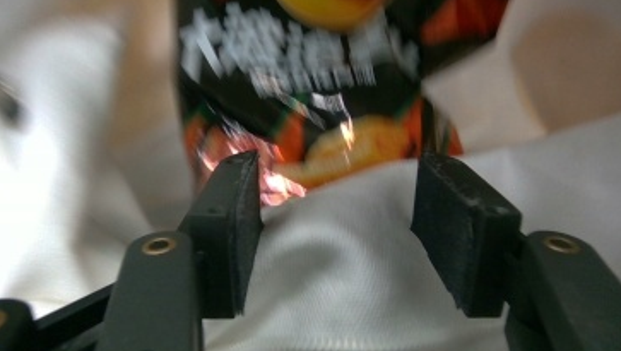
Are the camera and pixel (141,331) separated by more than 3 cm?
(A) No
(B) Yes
(B) Yes
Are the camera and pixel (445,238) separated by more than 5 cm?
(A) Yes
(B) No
(A) Yes
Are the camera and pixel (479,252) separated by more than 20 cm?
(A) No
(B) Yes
(A) No
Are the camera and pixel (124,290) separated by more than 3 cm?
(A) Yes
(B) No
(A) Yes
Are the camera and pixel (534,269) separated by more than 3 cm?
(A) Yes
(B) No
(A) Yes
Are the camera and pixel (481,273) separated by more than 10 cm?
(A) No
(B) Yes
(A) No
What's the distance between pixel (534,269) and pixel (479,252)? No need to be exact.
1 cm
